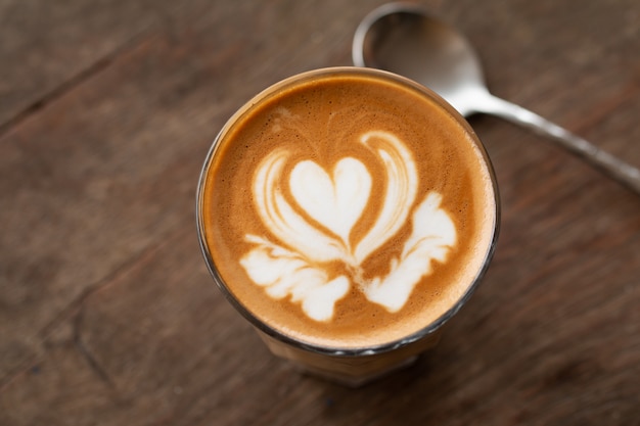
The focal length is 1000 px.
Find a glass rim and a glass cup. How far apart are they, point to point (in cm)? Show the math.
Glass rim: pixel (340, 348), depth ≈ 27.7 cm
Glass cup: pixel (347, 356), depth ≈ 27.7 cm
Difference across the image ≈ 0.3 cm
Depth difference = 27.7 - 27.7 = 0.0 cm
Straight-line distance = sqrt(difference across the image^2 + depth difference^2) = sqrt(0.3^2 + 0.0^2) = 0.3 cm
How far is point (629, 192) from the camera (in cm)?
34.7
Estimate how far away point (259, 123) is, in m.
0.298
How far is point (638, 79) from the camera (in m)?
0.353
